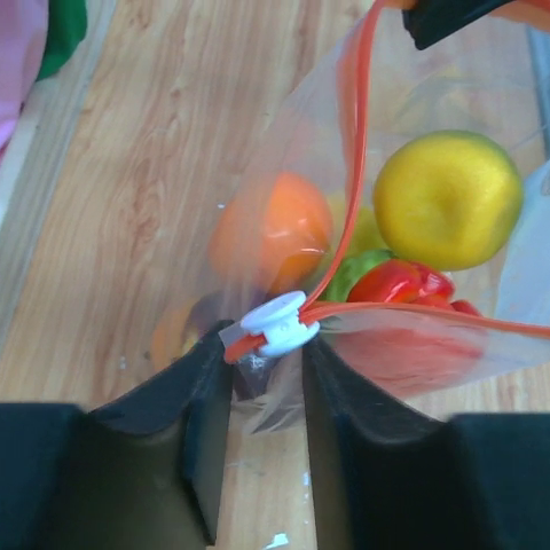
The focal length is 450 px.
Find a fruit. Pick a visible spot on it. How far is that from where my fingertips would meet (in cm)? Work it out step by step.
Where the fingertips would meet: pixel (267, 334), depth ≈ 14.9 cm
Fruit: pixel (449, 195), depth ≈ 22.0 cm
Forward = object depth - fingertip depth = 22.0 - 14.9 = 7.1 cm
Right of the fingertips ≈ 9.0 cm
Down from the fingertips ≈ -6.0 cm
Straight-line distance = sqrt(forward^2 + right^2 + down^2) = sqrt(7.1^2 + 9.0^2 + (-6.0)^2) = 12.9 cm
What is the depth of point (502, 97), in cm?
46.9
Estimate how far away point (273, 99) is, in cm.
43.5
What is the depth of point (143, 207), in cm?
37.3
